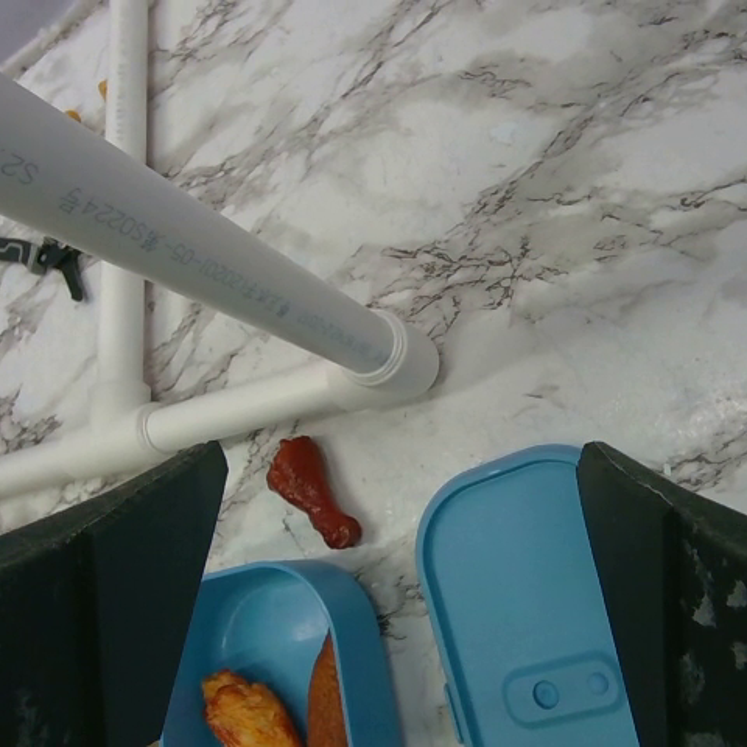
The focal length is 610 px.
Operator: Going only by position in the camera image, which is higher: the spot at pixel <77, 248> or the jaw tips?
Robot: The spot at pixel <77, 248>
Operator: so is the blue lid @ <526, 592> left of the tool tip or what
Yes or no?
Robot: No
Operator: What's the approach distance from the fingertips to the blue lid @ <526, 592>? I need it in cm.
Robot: 1.3 cm
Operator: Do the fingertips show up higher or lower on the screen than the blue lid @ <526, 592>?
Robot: Higher
